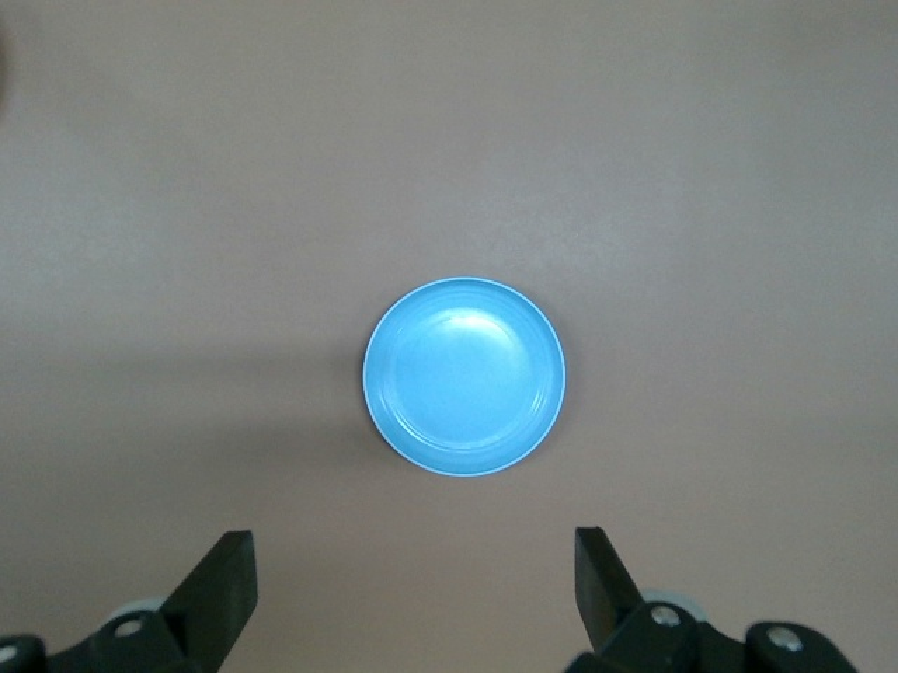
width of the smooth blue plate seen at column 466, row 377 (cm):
19.8
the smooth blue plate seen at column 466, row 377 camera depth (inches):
21.6
